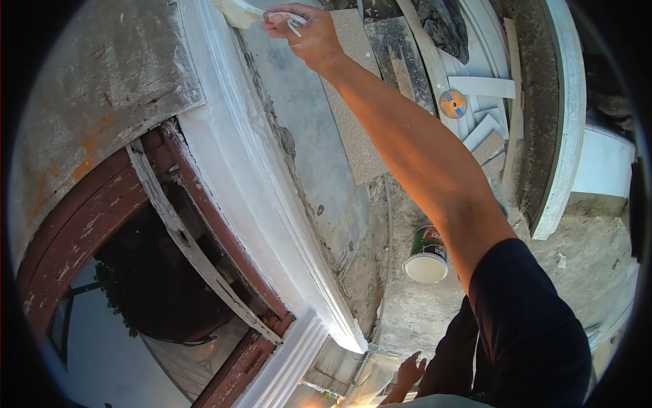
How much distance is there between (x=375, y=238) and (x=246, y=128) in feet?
2.50

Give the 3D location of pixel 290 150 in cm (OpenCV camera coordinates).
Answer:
(-8.1, -13.8, 45.4)

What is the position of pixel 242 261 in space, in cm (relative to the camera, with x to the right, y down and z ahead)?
(-18.9, 11.3, 43.0)

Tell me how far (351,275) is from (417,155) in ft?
2.05

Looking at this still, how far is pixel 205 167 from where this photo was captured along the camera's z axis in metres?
0.34

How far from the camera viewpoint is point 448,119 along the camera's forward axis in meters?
0.53

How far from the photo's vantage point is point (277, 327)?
1.721ft

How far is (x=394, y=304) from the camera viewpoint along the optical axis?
1.40 metres

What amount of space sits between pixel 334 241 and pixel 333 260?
6.3 cm

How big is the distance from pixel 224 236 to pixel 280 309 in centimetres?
28.1

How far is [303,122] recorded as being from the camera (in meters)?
0.48

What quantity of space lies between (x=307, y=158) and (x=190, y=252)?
34.0 cm

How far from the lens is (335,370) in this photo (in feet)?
5.42

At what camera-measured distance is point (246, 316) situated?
419 millimetres

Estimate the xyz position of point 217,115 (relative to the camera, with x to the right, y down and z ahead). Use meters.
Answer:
(-0.192, -0.168, 0.302)

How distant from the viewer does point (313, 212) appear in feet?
1.75

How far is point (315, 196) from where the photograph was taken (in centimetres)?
53.7
